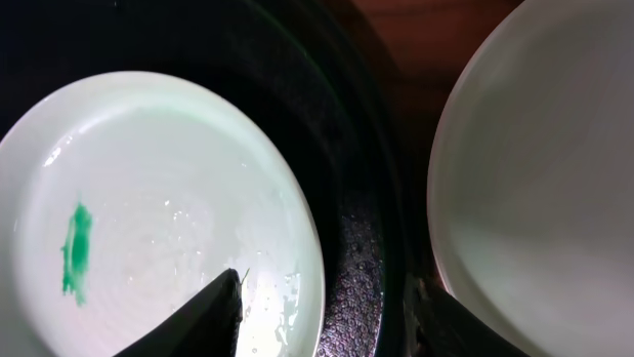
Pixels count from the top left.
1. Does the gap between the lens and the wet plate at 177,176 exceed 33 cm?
no
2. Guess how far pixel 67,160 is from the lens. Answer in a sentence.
The camera is separated from pixel 67,160 by 17.7 cm.
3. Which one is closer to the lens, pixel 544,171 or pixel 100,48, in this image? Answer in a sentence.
Pixel 544,171 and pixel 100,48 differ in depth, and the closer of them is pixel 544,171.
